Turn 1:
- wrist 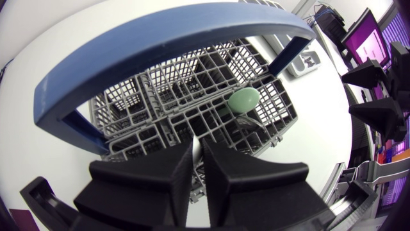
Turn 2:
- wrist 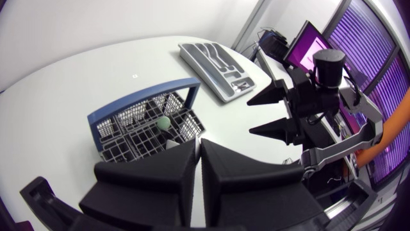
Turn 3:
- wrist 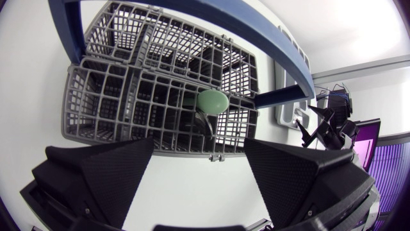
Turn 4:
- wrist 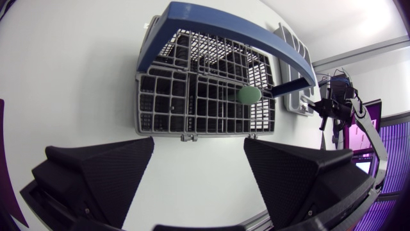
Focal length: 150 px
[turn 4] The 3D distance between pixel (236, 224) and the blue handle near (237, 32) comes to 461 mm.
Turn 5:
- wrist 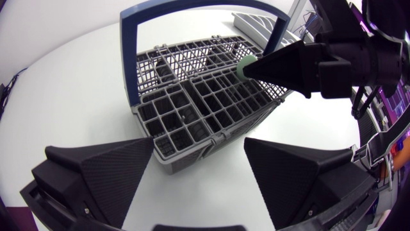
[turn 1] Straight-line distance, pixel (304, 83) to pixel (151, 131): 477 mm.
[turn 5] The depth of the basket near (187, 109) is 148 mm.
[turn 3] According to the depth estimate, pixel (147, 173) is 221 mm from the camera.
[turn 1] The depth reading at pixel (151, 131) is 122 mm.
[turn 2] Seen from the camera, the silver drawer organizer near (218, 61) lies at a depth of 765 mm.
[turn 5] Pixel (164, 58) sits 179 mm from the camera.
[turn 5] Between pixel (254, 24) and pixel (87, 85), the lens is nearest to pixel (87, 85).
